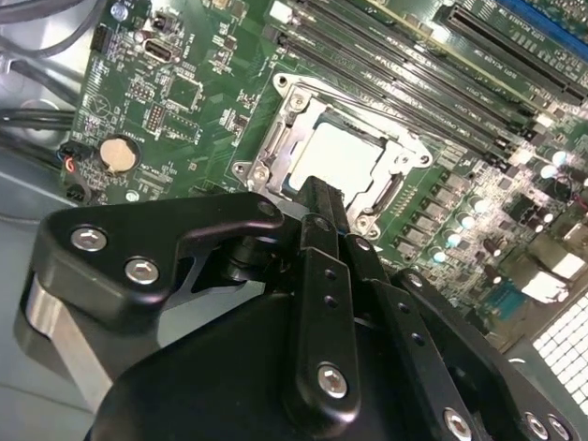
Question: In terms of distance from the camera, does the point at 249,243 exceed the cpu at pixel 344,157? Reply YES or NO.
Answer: NO

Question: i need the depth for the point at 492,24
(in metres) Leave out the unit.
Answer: 0.188

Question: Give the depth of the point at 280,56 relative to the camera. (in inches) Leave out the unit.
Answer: 7.7

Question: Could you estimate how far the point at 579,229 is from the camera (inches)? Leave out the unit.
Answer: 8.9

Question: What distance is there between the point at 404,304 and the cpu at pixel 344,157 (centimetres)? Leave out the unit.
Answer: 13.1

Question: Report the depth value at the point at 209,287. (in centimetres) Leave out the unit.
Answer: 10.6

